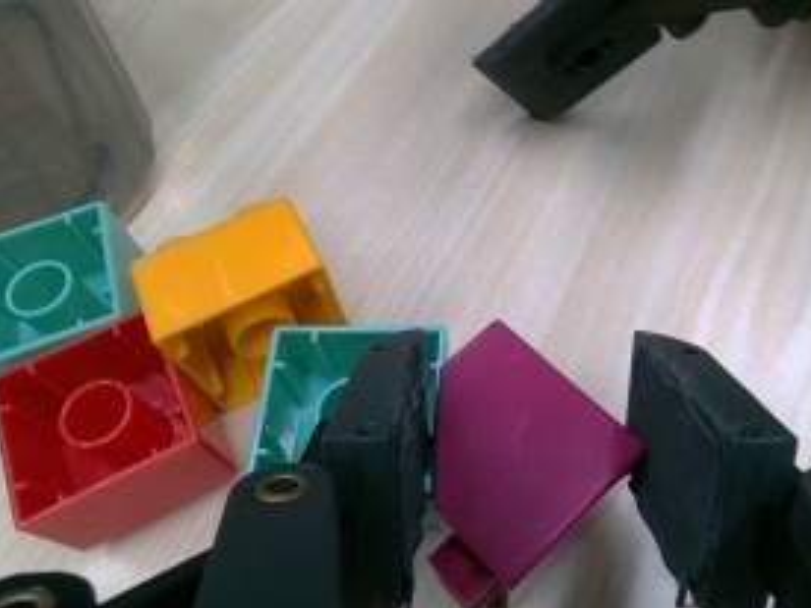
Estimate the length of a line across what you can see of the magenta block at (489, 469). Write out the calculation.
True size ≈ 2.4 cm
Edge pixels: (436, 421), (563, 535)
Size in pixels = √((563 - 436)² + (535 - 421)²) = 171 px
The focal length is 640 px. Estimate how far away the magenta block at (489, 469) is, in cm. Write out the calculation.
Depth = focal length × true size / size in pixels = 640 × 2.4 / 171 = 9.0 cm
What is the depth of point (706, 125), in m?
0.168
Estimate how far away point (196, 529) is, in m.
0.125
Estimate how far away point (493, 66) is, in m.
0.153
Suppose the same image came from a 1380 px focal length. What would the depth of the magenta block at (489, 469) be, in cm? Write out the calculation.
Depth = focal length × true size / size in pixels = 1380 × 2.4 / 171 = 19.4 cm
